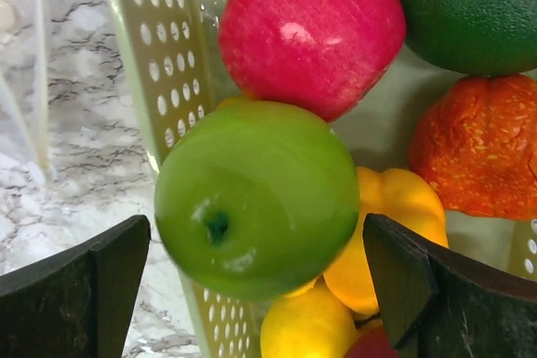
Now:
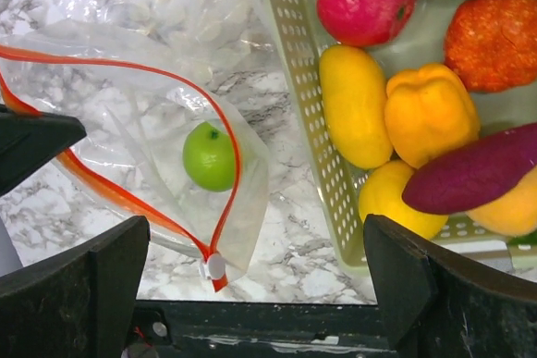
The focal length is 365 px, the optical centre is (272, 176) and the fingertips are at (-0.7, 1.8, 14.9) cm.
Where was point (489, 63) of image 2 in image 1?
[487, 190]
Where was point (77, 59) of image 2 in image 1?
out of view
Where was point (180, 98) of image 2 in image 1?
out of view
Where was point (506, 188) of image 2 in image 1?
out of view
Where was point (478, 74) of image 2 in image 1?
[464, 198]
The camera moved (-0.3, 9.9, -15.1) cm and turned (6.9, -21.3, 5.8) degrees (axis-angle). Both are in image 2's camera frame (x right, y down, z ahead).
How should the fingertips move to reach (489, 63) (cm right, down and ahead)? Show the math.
Same point in image 1: (487, 190)
Lens distortion: small
Corrected for the turn = (487, 190) rotated by (-6.9, 21.3, -5.8) degrees = (743, 210)
Disparity in x = 743 - 489 = 254 px
Pixels from centre = 743 - 272 = 471 px
Depth = (focal length * move right - pixels from centre * move ahead) / disparity = (365 * (-0.3) - 471 * (-15.1)) / 254 = (-109.5 - (-7112.1)) / 254 = 7002.6 / 254 = 27.6 cm
Right of the camera ≈ 16.6 cm
Down from the camera ≈ -8.7 cm
Offset = (right, down, depth) - fingertips = (16.6, -8.7, 27.6) - (-0.7, 1.8, 14.9) = (17.3, -10.5, 12.7) cm
Is that point where the fingertips would close? no
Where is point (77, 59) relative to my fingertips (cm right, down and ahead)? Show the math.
Same point in image 1: out of view, so can't triangulate
Depth ≈ 24.4 cm
Right of the camera ≈ -13.2 cm
Down from the camera ≈ -7.9 cm
Offset = (right, down, depth) - fingertips = (-13.2, -7.9, 24.4) - (-0.7, 1.8, 14.9) = (-12.5, -9.7, 9.5) cm
Is that point where the fingertips would close? no
